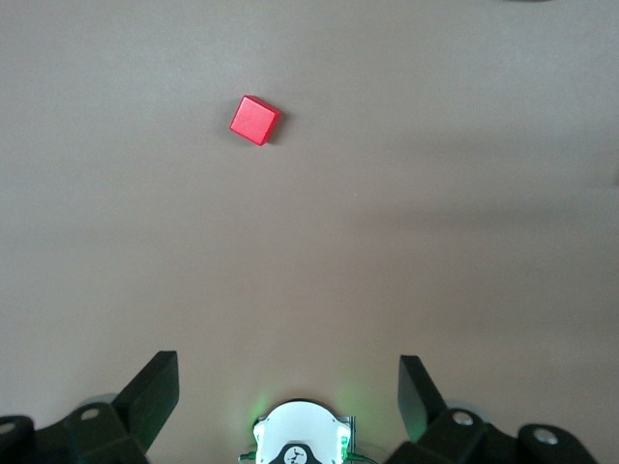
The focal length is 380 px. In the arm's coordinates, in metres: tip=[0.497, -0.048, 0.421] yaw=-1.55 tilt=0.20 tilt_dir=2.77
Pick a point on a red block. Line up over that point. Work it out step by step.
Red block: at (254, 120)
Going straight down, the gripper lands at: (327, 200)
Offset right in the picture ≈ -0.092 m
Offset up in the picture ≈ 0.119 m
Picture right, in the arm's axes = (cos(yaw), sin(yaw)) = (cos(-1.55), sin(-1.55)) = (0.021, -1.000)
Picture up, in the arm's axes = (-sin(yaw), cos(yaw)) = (1.000, 0.021)
Move = offset right × picture right + offset up × picture up = -0.092 × (0.021, -1.000) + 0.119 × (1.000, 0.021) = (0.117, 0.094) m
New position = tip + move = (0.497, -0.048) + (0.117, 0.094) = (0.614, 0.046) m
Length of the move = √(0.117² + 0.094²) = 0.150 m
Lined up before the move (within 0.02 m)? 0.150 ≥ 0.02, so no
